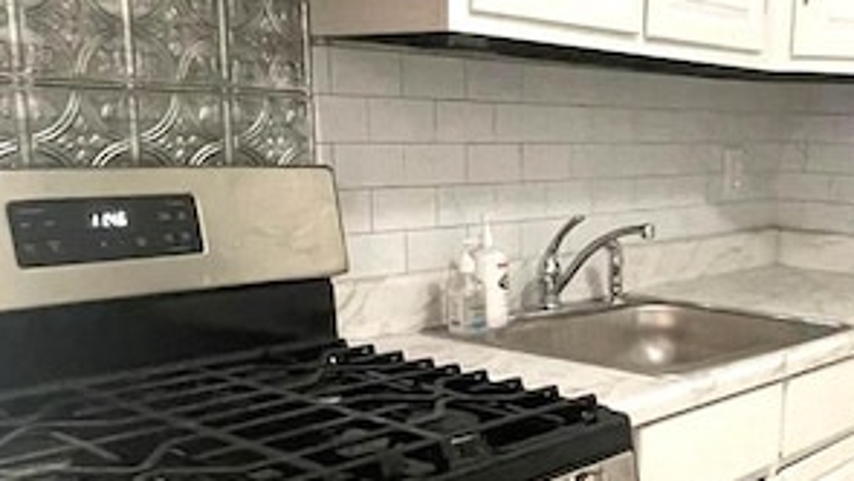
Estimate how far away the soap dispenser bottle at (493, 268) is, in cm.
205.7
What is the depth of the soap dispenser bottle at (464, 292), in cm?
205.3
